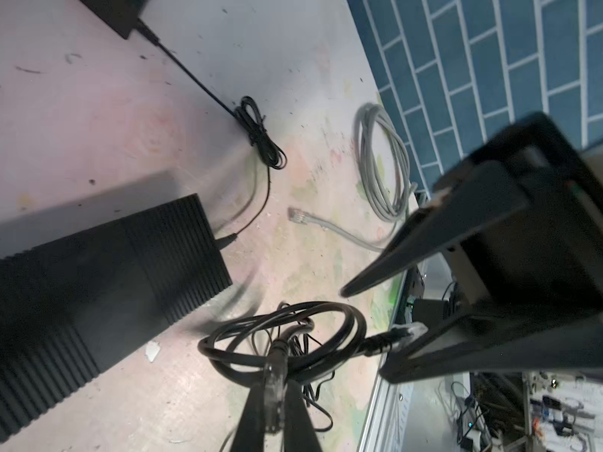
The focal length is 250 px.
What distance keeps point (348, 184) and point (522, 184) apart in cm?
27.7

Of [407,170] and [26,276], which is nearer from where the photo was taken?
[26,276]

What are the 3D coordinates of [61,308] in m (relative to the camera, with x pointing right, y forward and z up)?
(-0.113, 0.104, -0.036)

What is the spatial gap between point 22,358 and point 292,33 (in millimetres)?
370

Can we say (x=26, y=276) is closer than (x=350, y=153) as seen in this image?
Yes

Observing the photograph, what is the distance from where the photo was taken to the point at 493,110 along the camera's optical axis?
52.6 centimetres

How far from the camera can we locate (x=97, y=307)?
11.4 centimetres

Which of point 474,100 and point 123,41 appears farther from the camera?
point 474,100

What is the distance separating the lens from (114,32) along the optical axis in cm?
16.5

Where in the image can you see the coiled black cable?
[326, 308]

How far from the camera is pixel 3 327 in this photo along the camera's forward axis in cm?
8.8

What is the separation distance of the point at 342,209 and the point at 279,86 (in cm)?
16.5

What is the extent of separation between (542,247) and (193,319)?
0.193 metres

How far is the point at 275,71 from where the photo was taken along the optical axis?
28.9cm

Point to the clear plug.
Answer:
[273,375]

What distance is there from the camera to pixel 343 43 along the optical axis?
0.429 meters

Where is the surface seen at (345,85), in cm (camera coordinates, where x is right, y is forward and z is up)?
(6.3, 41.5, 19.8)

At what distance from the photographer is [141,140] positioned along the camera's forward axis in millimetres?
167

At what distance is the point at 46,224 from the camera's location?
0.400ft
